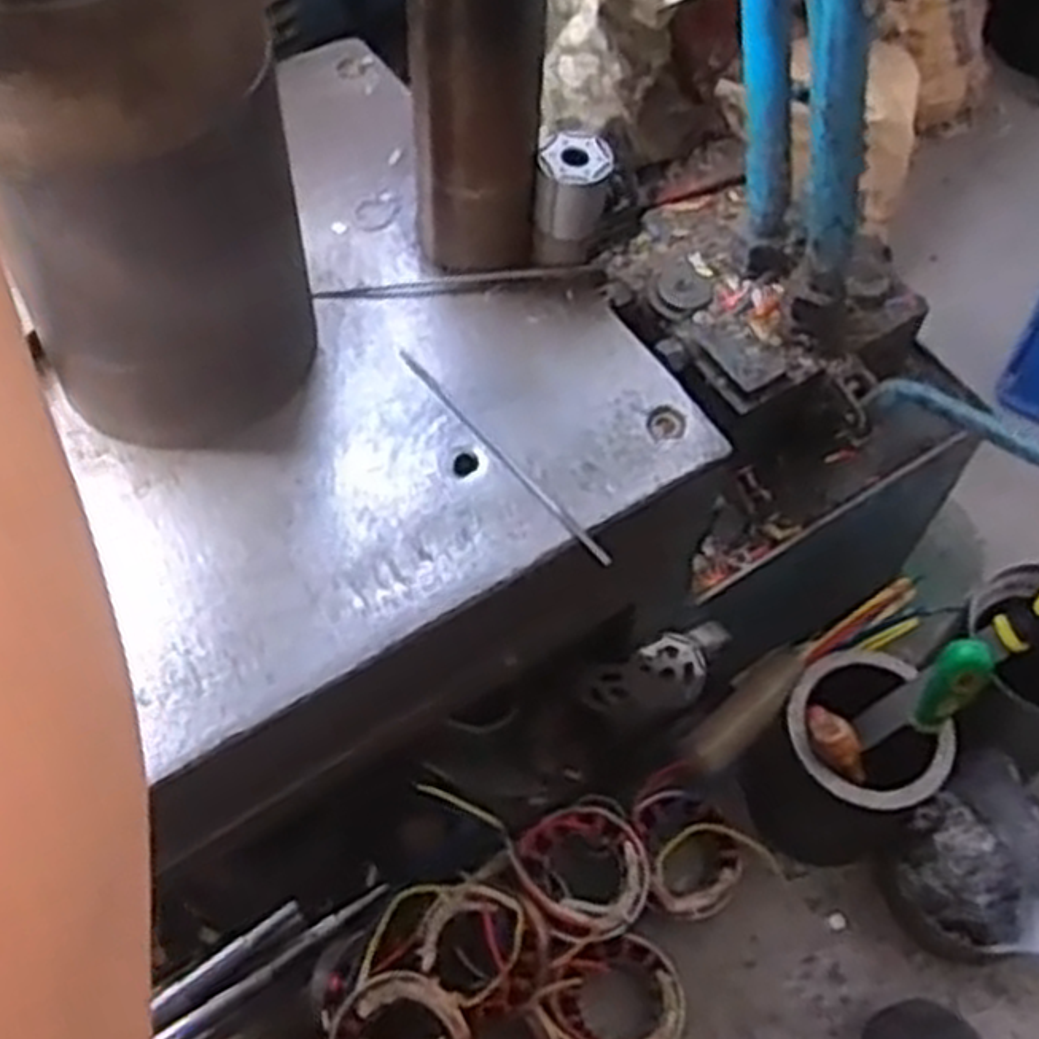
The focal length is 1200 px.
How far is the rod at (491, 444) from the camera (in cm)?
59.0
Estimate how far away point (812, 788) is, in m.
0.83
